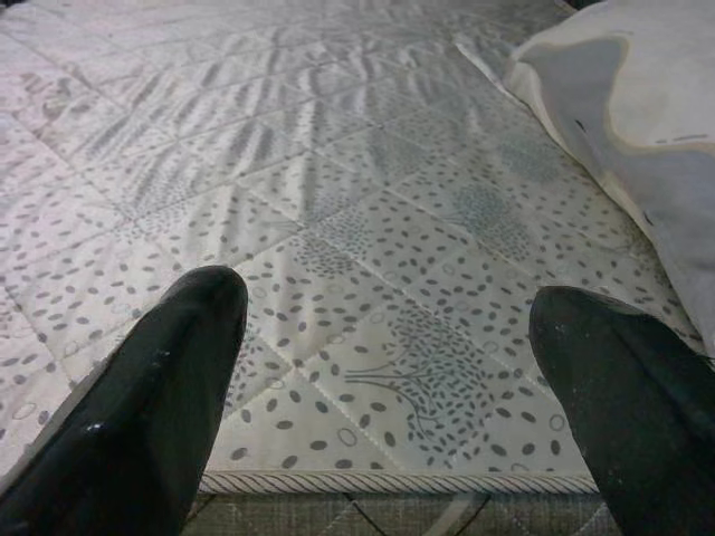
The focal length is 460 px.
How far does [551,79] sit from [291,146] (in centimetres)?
31.3

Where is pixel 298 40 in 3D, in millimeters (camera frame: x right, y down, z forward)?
(-102, -367, 725)

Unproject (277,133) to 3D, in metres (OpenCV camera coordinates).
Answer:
(-0.092, -0.148, 0.492)

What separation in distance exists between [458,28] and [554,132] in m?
0.432

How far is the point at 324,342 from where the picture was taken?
0.292 m

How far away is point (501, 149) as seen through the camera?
1.683ft

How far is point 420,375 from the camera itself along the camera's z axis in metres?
0.279

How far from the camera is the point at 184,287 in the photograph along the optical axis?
3.34 inches

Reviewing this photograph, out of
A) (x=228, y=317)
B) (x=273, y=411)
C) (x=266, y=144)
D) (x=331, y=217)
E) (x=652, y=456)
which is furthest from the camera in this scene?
(x=266, y=144)

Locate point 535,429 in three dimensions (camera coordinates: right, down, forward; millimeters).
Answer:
(100, 92, 261)

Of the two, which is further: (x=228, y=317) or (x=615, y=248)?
(x=615, y=248)

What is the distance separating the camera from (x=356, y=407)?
26.1 cm

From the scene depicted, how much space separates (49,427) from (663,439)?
82 mm

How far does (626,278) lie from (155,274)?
1.200 feet

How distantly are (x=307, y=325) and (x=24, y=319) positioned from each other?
0.181 m

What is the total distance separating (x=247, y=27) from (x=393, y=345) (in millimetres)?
685

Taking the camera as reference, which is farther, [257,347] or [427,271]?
[427,271]

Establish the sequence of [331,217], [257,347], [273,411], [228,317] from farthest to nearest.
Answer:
[331,217] → [257,347] → [273,411] → [228,317]

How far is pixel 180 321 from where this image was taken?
0.241 feet

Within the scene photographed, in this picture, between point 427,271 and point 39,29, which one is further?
point 39,29

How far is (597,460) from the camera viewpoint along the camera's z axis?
79mm

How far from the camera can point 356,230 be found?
0.378m

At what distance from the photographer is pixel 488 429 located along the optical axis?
0.258 metres
